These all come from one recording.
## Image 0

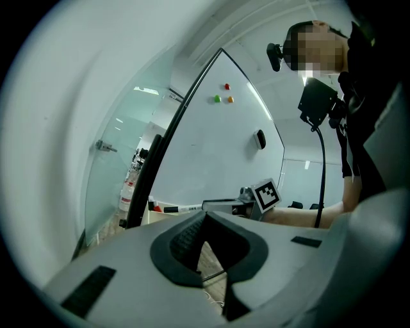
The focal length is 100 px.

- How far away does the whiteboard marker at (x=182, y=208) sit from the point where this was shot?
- 23.5 centimetres
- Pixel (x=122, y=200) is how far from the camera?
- 125.7 centimetres
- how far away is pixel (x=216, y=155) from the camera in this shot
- 34.6 centimetres
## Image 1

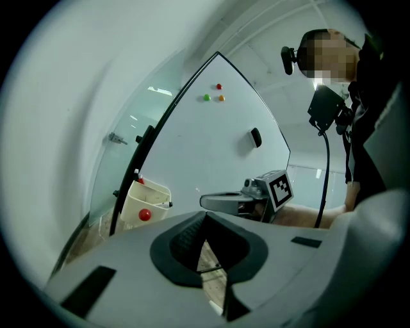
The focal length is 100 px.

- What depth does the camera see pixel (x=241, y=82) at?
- 45.2 centimetres
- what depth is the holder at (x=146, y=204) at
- 21.3 centimetres
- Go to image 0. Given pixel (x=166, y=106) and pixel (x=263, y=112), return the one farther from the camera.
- pixel (x=166, y=106)
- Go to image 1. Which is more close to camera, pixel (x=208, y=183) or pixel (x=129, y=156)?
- pixel (x=208, y=183)
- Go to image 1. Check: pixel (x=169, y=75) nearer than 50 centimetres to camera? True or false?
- false
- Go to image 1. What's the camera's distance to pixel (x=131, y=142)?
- 103.5 centimetres
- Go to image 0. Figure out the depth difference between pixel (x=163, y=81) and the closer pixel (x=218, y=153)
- 81.6 centimetres
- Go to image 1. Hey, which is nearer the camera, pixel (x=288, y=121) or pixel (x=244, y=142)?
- pixel (x=244, y=142)
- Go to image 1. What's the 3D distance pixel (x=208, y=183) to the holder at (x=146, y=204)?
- 26.2 centimetres
